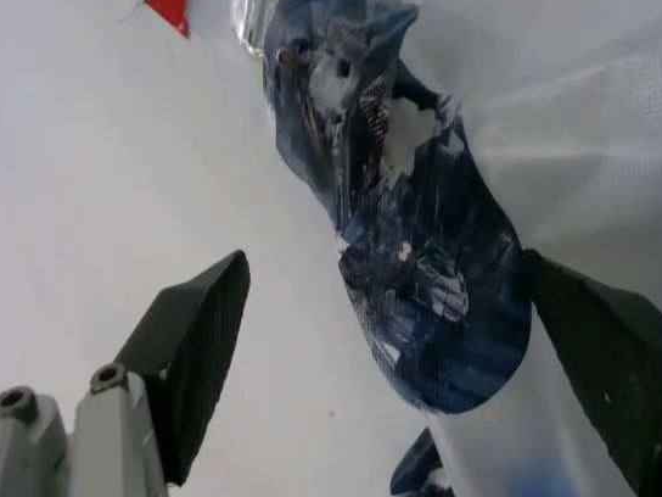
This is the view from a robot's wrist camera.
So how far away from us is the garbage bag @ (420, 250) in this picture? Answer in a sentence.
In camera coordinates, the garbage bag @ (420, 250) has a depth of 12.0 centimetres.
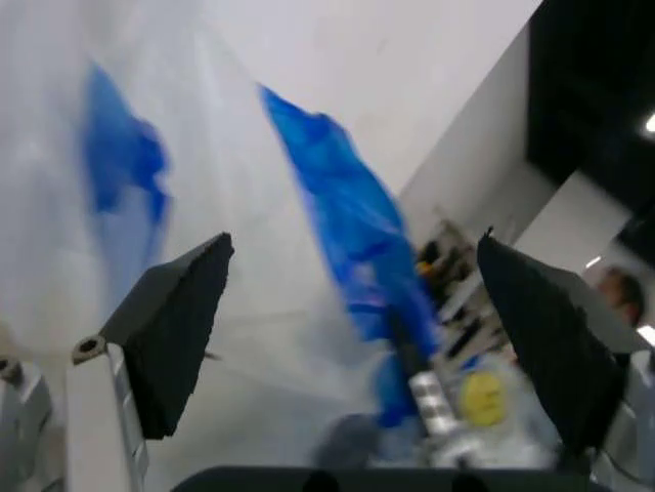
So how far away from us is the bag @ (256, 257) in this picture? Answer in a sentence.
In camera coordinates, the bag @ (256, 257) has a depth of 46.6 centimetres.
